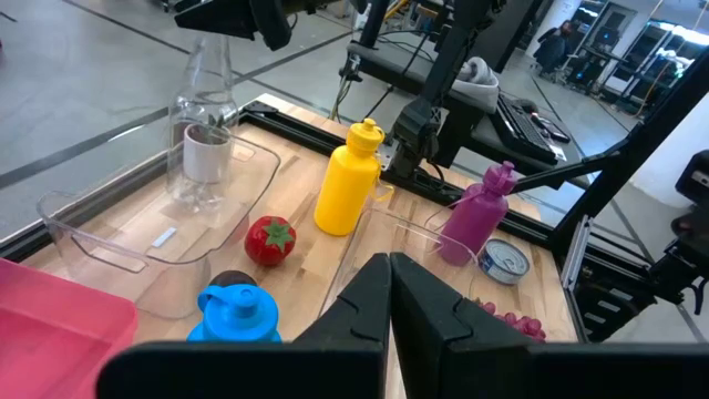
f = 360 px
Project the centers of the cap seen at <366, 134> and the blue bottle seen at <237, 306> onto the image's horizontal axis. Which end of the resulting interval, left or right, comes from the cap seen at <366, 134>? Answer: Right
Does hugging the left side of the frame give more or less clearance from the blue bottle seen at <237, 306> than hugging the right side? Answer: Less
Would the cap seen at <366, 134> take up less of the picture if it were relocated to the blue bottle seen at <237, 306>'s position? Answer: No
